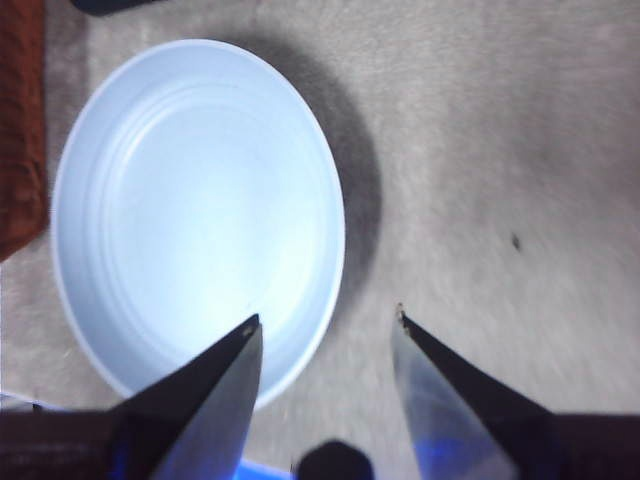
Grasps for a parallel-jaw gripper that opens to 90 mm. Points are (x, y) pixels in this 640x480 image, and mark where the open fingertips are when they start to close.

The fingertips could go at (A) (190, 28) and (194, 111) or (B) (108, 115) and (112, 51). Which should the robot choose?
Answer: A

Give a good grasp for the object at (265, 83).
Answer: [[201, 31], [202, 104]]

